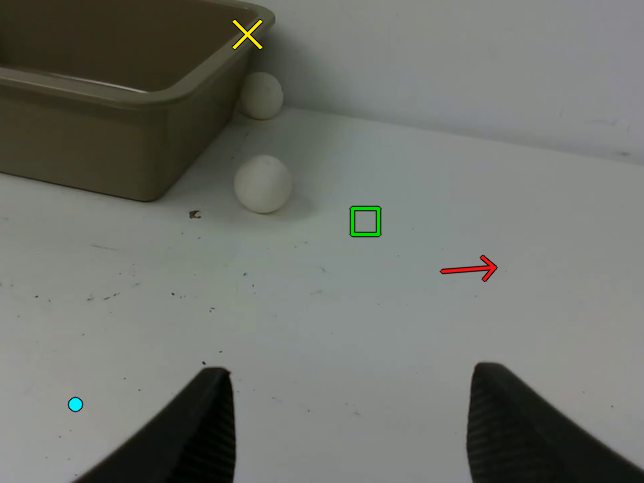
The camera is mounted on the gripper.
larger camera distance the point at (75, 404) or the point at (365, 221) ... the point at (365, 221)
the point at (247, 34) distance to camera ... 18 inches
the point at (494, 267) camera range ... 16 inches
